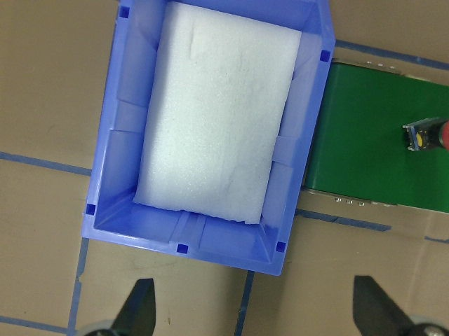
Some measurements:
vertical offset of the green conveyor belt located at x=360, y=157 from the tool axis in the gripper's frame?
Up 4.5 centimetres
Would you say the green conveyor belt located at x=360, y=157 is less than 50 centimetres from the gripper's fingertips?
Yep
